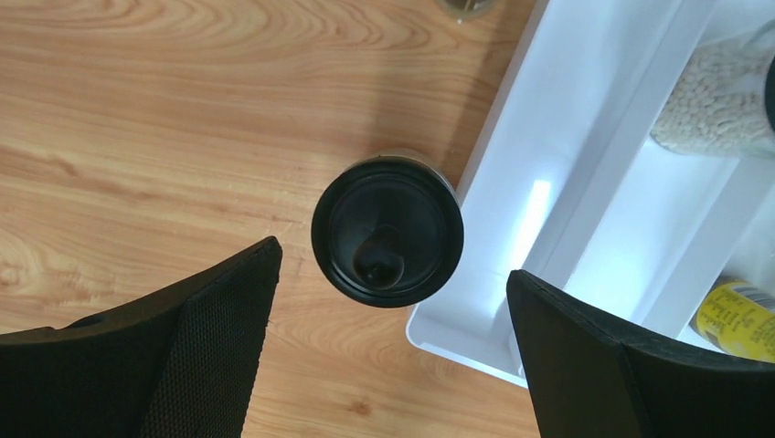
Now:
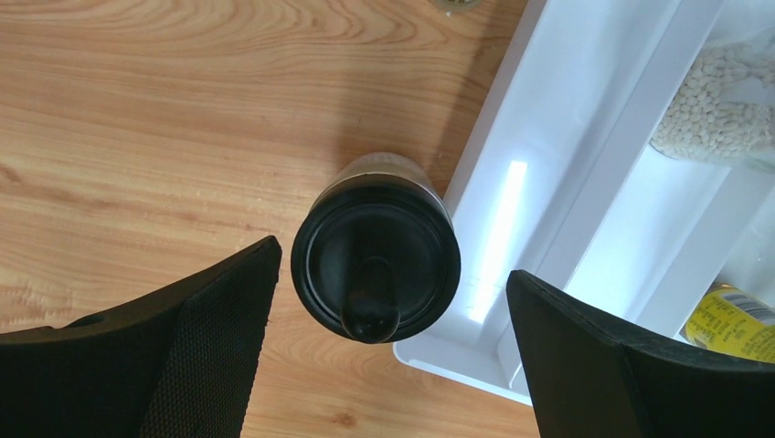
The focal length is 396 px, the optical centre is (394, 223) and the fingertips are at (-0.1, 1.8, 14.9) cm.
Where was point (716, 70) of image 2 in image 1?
[712, 66]
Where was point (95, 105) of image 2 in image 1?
[143, 106]
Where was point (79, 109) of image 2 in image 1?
[130, 110]
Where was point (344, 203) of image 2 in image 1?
[359, 176]
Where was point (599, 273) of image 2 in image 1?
[606, 265]
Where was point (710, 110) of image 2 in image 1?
[708, 104]
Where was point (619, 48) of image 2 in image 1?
[621, 49]
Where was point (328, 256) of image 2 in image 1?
[344, 224]
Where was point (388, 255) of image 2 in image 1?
[397, 225]
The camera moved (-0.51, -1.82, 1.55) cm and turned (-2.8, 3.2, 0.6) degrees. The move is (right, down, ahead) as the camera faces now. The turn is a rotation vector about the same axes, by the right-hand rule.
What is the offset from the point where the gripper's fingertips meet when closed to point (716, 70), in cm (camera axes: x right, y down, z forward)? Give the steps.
In image 1: (712, 66)
Lens distortion: small
With the camera's turn undone = (712, 66) rotated by (2.8, -3.2, -0.6) degrees = (681, 47)
Disparity in x = 681 − 716 = -35 px
Pixels from centre = 681 − 394 = 287 px
Depth = (focal length × move right − pixels from centre × move ahead) / disparity = (396 × (-0.51) − 287 × 1.55) / (-35) = (-201.96 − 444.85) / (-35) = -646.81 / (-35) = 18.5 cm
Right of the camera ≈ 15.3 cm
Down from the camera ≈ -7.2 cm
From the fingertips = (right, down, depth) − fingertips = (15.3, -7.2, 18.5) − (-0.1, 1.8, 14.9) = (15.4, -9.0, 3.6) cm
If I closed now, would that point be between the fingertips? no
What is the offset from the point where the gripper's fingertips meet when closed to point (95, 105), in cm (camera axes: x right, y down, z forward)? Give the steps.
In image 1: (143, 106)
Lens distortion: small
With the camera's turn undone = (143, 106) rotated by (2.8, -3.2, -0.6) degrees = (105, 83)
Disparity in y = 83 − 105 = -22 px
Pixels from centre = 83 − 223 = -140 px
Depth = (focal length × move down − pixels from centre × move ahead) / disparity = (396 × (-1.82) − (-140) × 1.55) / (-22) = (-720.72 − (-217)) / (-22) = -503.72 / (-22) = 22.9 cm
Right of the camera ≈ -17.6 cm
Down from the camera ≈ -6.9 cm
From the fingertips = (right, down, depth) − fingertips = (-17.6, -6.9, 22.9) − (-0.1, 1.8, 14.9) = (-17.5, -8.7, 8.0) cm
If I closed now, would that point be between the fingertips? no
